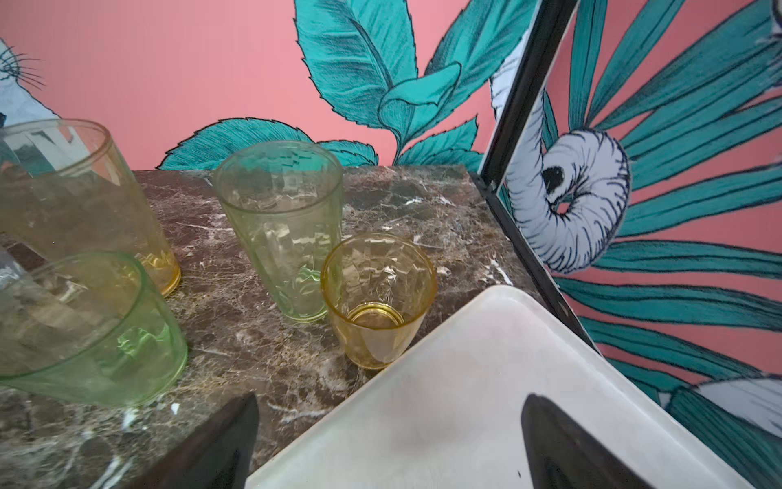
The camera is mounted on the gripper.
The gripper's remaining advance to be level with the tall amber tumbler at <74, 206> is 5 in.
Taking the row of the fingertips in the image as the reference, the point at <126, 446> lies below it.
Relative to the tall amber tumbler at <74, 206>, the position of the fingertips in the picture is lower.
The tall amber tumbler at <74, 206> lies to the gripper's left.
